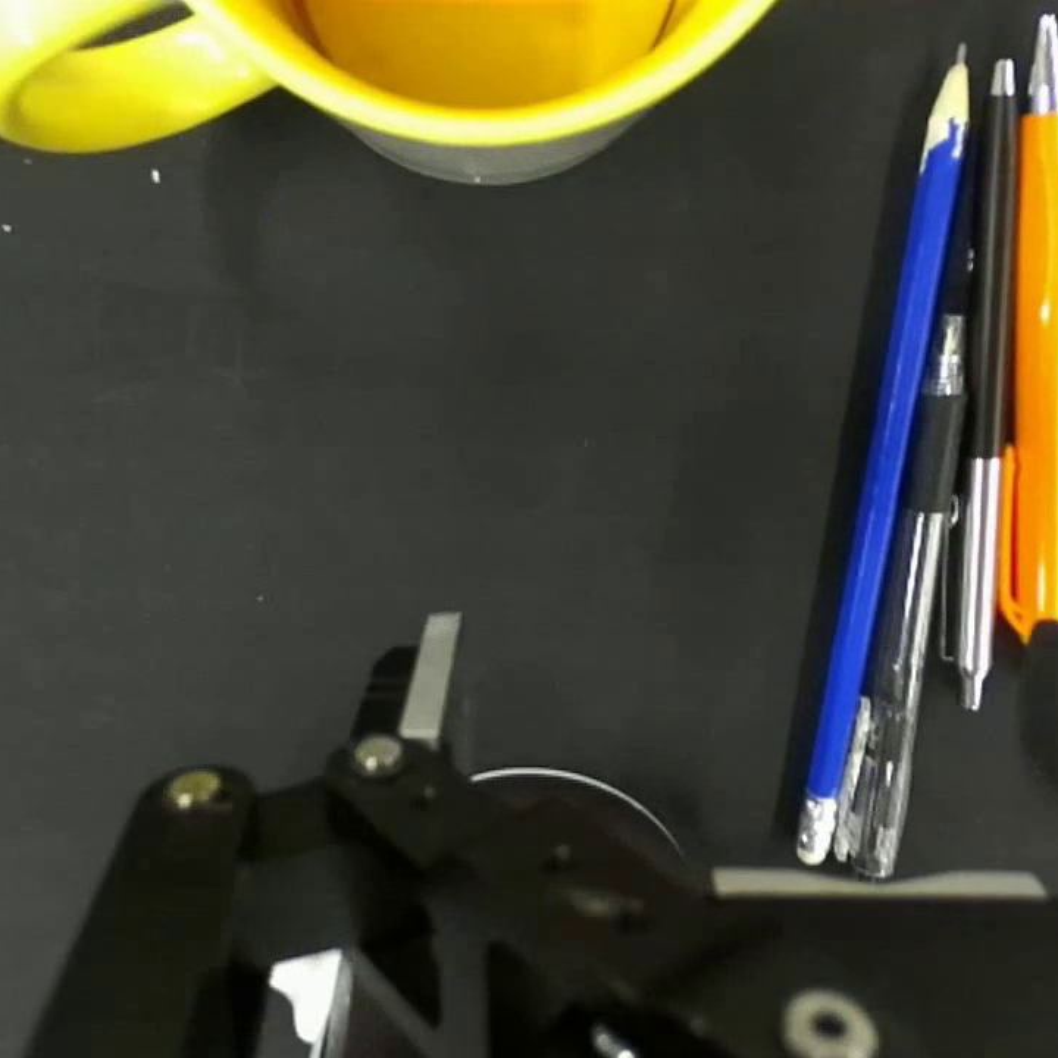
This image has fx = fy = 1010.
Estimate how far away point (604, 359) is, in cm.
21.3
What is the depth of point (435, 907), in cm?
9.7
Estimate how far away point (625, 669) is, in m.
0.23
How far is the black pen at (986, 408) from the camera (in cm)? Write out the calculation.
Actual span ≈ 13.8 cm
Endpoints: (972, 709), (1004, 60)
Span in pixels = √((1004 - 972)² + (709 - 60)²) = 650 px
Distance from the camera = focal length · actual span / span in pixels = 1010 · 13.8 / 650 = 21.4 cm
